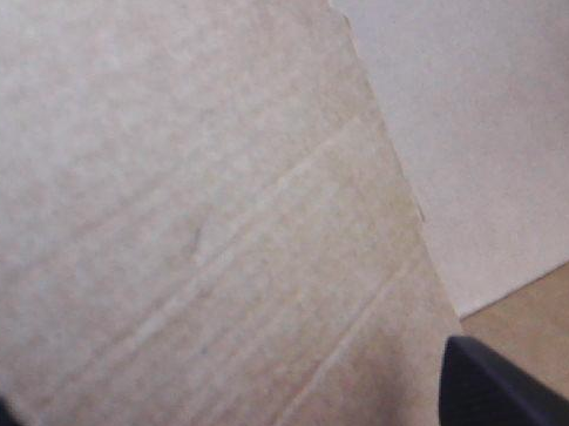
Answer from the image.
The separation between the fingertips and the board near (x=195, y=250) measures 1.5 in.
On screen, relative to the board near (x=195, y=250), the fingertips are lower.
